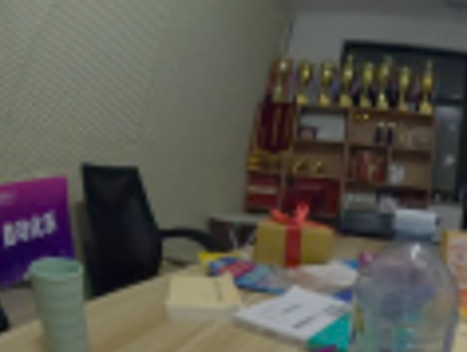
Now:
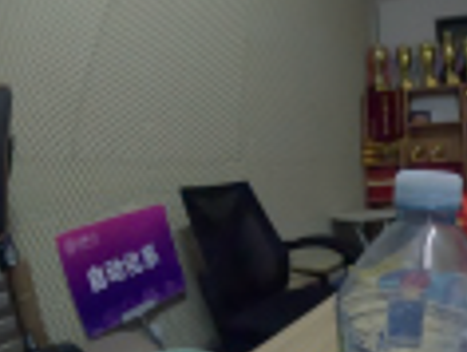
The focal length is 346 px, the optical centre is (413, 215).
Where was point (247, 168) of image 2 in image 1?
[140, 154]
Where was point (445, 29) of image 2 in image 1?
[350, 52]
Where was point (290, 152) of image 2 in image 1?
[180, 146]
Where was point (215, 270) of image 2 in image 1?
[99, 245]
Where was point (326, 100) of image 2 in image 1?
[223, 102]
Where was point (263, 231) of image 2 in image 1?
[142, 216]
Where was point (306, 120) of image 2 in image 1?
[201, 118]
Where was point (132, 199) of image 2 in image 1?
[45, 166]
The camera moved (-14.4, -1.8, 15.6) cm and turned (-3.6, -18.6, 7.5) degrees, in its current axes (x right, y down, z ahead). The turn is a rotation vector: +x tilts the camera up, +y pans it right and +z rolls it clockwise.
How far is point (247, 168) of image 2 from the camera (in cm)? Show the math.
In image 1: (140, 154)
Lens distortion: too large to triangulate
Estimated depth ≈ 185.8 cm
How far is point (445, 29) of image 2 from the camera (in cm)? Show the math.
In image 1: (350, 52)
Lens distortion: too large to triangulate
Estimated depth ≈ 331.5 cm
